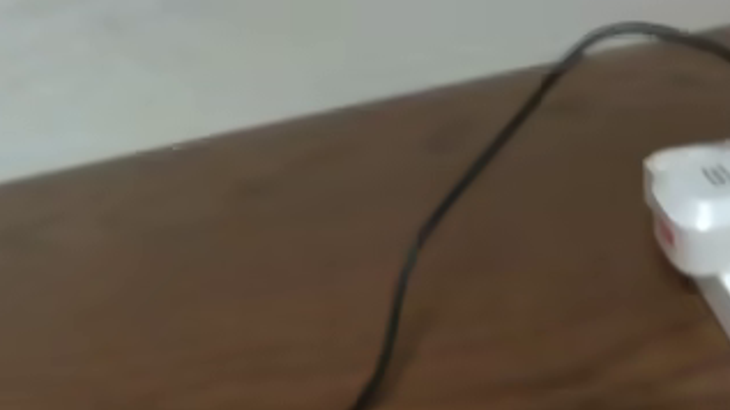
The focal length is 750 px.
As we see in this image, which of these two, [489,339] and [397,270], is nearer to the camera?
[489,339]

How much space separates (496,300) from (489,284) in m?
0.013

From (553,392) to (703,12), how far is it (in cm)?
39.0

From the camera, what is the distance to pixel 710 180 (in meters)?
0.312

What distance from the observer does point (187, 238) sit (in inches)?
19.49

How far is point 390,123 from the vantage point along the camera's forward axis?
1.868 ft

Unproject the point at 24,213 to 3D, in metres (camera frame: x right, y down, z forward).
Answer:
(-0.274, 0.007, 0.594)

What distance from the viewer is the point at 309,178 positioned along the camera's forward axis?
1.719 ft

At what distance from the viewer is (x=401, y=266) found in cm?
41.4

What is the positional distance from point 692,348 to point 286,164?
0.322 m

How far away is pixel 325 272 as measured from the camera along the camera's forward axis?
42.4 cm

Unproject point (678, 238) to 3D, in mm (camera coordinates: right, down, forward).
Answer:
(129, 14, 311)

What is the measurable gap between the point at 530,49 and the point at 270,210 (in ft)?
0.815

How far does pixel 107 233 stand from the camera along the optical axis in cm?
52.9

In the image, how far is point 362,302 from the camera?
394 millimetres

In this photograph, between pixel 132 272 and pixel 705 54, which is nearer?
pixel 132 272

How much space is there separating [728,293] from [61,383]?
33.0cm

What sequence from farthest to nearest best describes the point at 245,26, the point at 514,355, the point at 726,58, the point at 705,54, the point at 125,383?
the point at 245,26 > the point at 705,54 > the point at 726,58 > the point at 125,383 > the point at 514,355

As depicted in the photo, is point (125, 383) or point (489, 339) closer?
point (489, 339)

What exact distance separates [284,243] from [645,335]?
0.221 metres

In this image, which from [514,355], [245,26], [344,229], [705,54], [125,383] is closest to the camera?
[514,355]

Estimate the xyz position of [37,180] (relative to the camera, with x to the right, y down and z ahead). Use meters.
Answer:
(-0.284, -0.021, 0.642)

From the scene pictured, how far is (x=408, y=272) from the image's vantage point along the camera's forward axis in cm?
40.2
